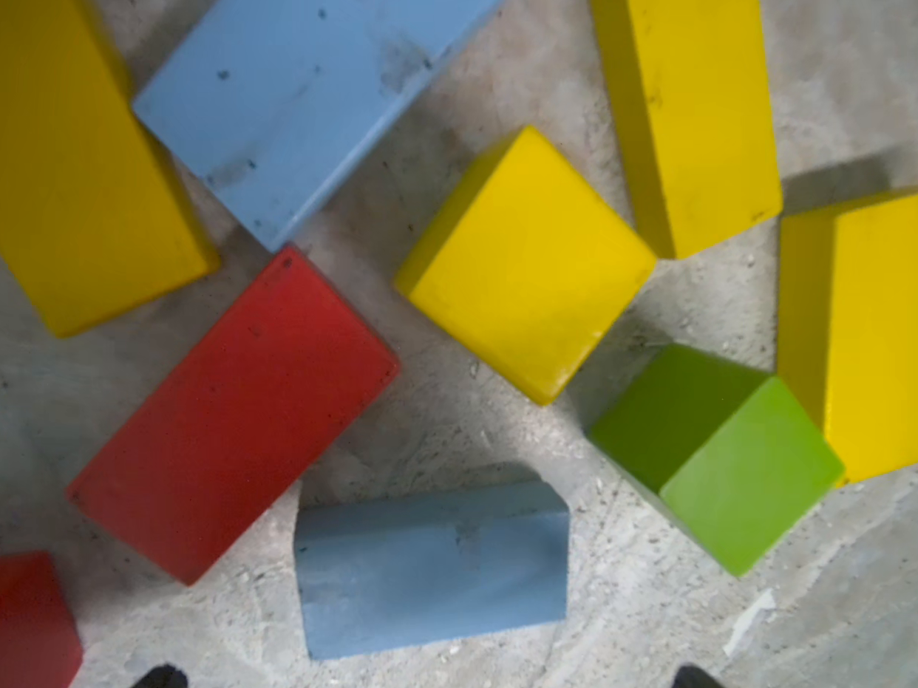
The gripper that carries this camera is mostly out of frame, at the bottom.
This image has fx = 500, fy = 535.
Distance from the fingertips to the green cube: 3 inches.
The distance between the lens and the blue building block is 4 inches.
